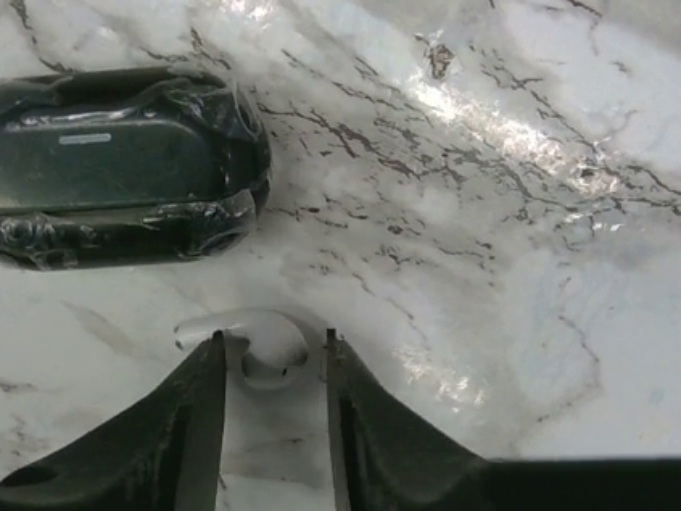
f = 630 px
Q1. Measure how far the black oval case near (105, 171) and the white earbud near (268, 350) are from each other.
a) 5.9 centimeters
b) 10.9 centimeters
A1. a

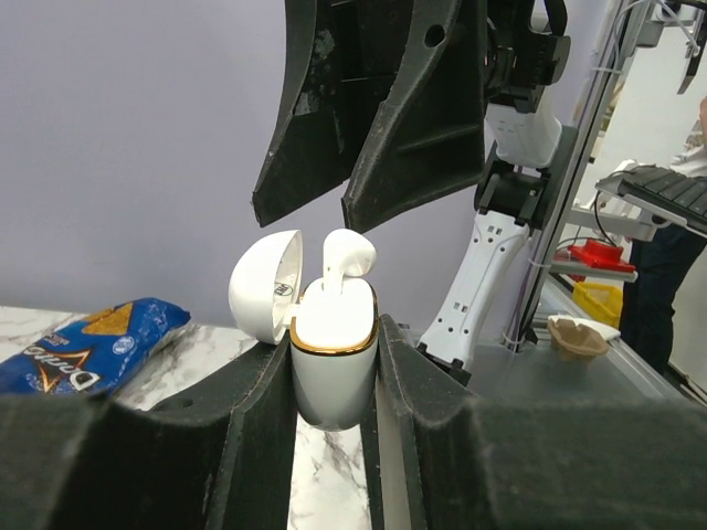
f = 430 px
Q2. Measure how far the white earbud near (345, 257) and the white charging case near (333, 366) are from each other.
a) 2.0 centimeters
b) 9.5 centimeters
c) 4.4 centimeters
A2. c

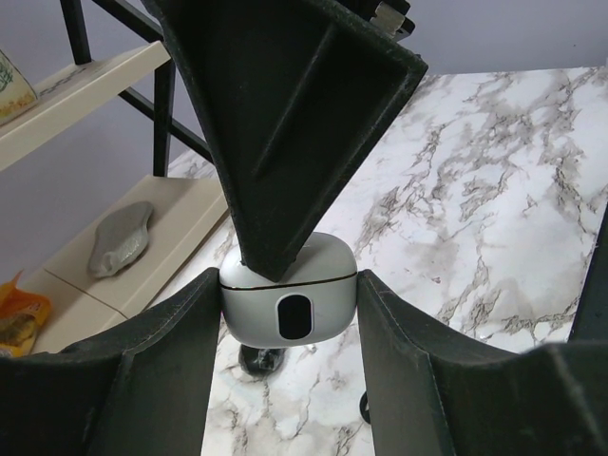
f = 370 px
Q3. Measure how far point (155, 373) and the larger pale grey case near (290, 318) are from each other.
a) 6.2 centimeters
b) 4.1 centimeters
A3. a

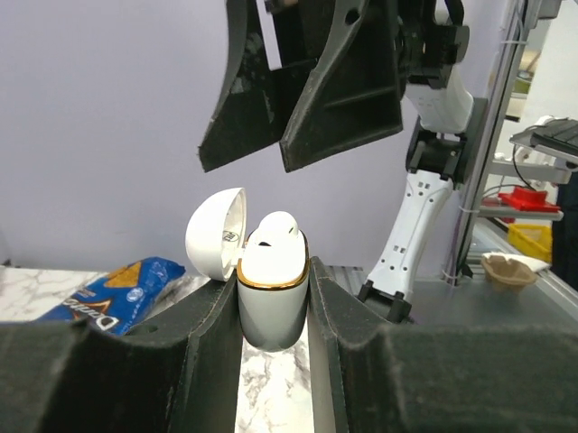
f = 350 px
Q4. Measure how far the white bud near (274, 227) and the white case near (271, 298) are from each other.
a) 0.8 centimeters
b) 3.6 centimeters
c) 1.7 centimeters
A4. b

